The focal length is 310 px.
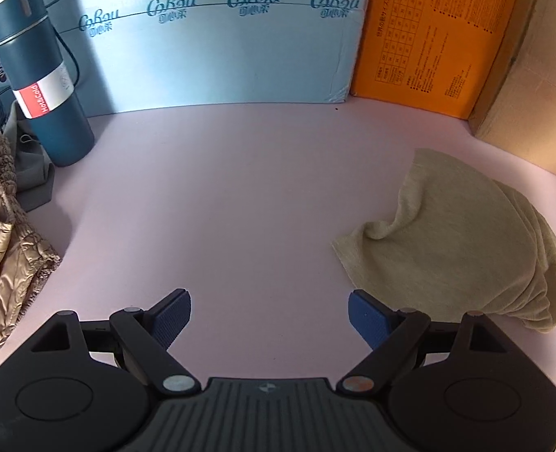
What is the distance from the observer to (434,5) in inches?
10.31

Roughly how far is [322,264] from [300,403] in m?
0.193

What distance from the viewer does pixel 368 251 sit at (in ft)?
0.827

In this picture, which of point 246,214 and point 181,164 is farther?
point 181,164

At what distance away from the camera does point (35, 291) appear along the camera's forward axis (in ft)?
0.666

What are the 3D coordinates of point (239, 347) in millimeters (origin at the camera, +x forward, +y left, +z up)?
(203, 27, -86)

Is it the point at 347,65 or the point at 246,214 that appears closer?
the point at 246,214

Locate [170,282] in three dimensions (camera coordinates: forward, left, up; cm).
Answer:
(22.7, 8.5, -4.5)

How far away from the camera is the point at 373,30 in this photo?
1.007ft

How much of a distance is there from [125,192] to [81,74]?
0.583 ft

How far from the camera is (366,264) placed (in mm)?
244

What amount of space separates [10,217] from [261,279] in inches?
9.13

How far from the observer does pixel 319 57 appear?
1.033 ft

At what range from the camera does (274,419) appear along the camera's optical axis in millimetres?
50

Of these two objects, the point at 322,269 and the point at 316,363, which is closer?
the point at 316,363

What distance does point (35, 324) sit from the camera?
0.189 meters

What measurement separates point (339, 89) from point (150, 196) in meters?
0.262

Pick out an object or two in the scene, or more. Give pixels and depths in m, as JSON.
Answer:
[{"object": "blue flask", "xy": [38, 77], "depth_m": 0.198}]
